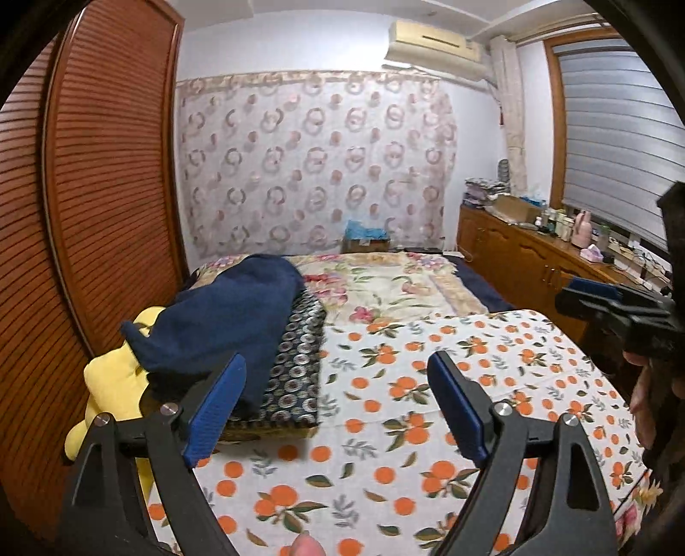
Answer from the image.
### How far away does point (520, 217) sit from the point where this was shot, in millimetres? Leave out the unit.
1406

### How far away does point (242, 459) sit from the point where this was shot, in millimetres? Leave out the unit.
209

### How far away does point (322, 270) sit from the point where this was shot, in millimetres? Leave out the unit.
1262

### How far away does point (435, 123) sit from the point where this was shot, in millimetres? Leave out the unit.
1676

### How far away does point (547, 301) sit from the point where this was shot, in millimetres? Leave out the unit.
1167

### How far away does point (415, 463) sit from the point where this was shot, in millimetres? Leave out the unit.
208

